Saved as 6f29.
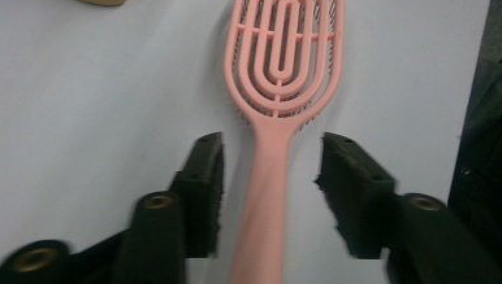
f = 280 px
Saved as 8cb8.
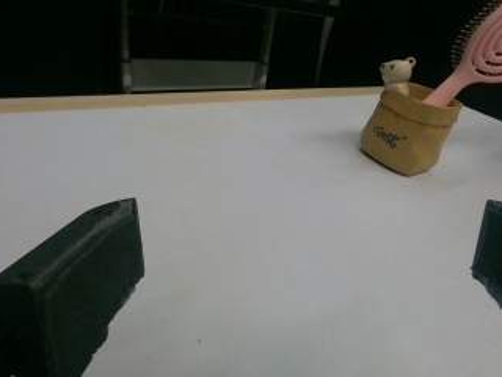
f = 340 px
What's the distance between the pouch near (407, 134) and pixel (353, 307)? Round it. Approx. 20 cm
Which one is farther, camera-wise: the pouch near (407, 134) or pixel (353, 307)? The pouch near (407, 134)
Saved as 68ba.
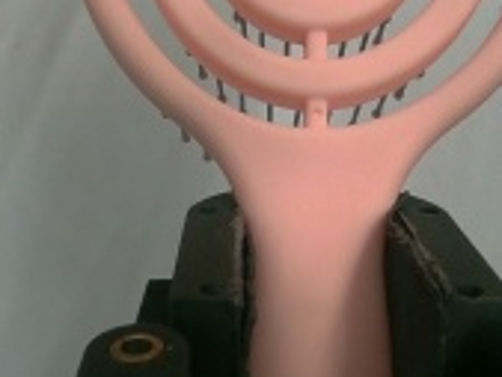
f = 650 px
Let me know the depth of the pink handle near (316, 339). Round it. Approx. 8 cm
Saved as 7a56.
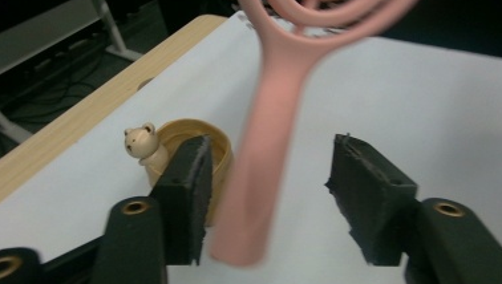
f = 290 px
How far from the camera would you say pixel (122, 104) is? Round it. Approx. 42 cm
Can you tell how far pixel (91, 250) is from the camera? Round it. Approx. 6 cm
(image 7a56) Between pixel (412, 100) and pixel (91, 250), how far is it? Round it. Approx. 41 cm
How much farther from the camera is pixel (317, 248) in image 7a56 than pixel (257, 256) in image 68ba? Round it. 18 cm
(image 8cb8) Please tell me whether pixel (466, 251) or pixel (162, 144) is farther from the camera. Pixel (162, 144)
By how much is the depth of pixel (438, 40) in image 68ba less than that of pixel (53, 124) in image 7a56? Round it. 35 cm
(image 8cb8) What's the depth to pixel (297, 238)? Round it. Approx. 24 cm
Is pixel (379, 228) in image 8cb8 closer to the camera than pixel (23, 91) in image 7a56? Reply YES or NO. YES
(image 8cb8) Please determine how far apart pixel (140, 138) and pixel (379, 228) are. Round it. Approx. 23 cm
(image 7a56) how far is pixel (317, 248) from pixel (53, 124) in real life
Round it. Approx. 42 cm
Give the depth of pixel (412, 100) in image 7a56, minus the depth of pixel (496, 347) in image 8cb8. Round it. 20 cm
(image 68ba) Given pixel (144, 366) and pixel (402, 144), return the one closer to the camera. Pixel (144, 366)
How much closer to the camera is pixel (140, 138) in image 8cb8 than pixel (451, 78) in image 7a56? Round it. 7 cm
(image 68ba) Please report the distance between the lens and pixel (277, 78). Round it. Approx. 8 cm
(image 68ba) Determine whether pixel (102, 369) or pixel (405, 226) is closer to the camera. Pixel (102, 369)
